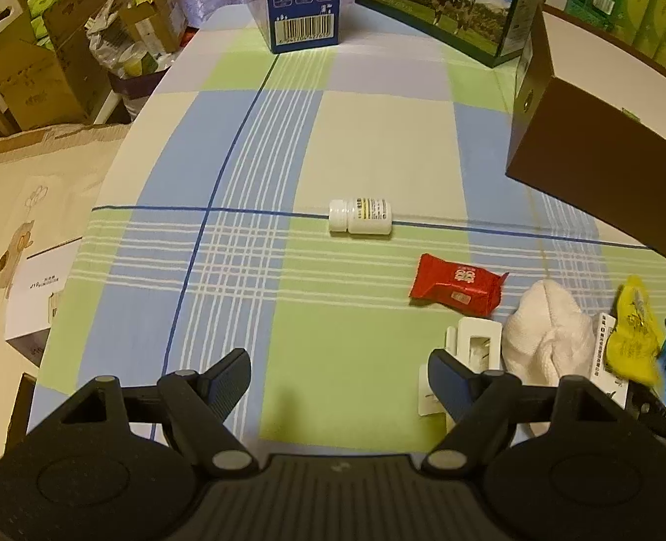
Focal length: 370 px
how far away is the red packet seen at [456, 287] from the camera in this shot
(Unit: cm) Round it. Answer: 24 centimetres
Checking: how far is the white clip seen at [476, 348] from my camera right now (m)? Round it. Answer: 0.22 metres
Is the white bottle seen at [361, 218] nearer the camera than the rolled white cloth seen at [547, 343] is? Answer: no
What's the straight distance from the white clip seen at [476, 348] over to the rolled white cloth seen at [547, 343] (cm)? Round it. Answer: 5 centimetres
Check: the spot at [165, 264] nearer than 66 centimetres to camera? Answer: yes
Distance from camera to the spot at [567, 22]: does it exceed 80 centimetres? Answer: no
